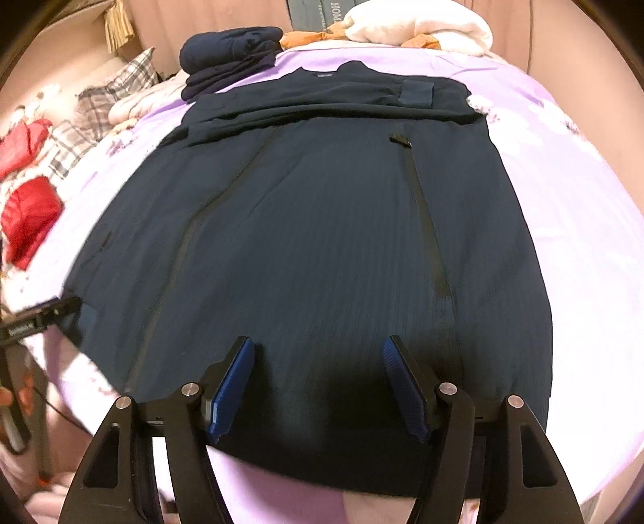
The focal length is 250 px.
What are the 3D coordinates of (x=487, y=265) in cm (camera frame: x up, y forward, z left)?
(0.3, 13.0, -10.4)

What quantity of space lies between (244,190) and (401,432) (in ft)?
0.69

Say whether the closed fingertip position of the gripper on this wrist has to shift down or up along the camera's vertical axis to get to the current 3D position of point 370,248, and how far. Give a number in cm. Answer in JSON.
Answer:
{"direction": "up", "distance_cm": 5.0}

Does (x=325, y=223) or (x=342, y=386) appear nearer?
(x=342, y=386)

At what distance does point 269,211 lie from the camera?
0.585 feet

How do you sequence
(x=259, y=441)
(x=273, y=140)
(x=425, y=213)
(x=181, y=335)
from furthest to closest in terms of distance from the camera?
(x=273, y=140)
(x=425, y=213)
(x=181, y=335)
(x=259, y=441)

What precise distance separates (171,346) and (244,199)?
13.0cm

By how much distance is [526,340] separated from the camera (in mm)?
102

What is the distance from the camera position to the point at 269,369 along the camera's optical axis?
0.380 feet

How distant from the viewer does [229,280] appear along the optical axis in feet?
0.48

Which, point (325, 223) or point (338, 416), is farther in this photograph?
point (325, 223)

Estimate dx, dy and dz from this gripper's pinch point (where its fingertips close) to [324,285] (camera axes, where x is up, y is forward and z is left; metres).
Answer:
(0.028, 0.009, 0.000)

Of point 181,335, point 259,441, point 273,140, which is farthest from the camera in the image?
point 273,140

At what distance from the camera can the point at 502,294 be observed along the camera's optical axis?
119 mm

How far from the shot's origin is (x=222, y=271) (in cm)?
15.1

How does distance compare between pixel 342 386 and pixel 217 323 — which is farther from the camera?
pixel 217 323

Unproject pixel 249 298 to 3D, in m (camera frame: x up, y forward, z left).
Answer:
(-0.016, 0.140, 0.043)

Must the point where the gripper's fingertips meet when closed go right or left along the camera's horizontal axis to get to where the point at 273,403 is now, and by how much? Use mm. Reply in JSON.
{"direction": "left", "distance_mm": 25}

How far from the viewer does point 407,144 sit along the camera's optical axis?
0.21 meters

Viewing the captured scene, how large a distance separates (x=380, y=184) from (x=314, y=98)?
0.648ft

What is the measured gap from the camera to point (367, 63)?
435 millimetres

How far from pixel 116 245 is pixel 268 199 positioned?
0.624ft

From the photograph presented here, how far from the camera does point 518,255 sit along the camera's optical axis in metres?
0.13

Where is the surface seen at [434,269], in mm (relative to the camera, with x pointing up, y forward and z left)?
(1, 135, -65)

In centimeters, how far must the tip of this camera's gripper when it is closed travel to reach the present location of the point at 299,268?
4.4

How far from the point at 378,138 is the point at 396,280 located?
169 millimetres

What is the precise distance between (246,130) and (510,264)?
1.100ft
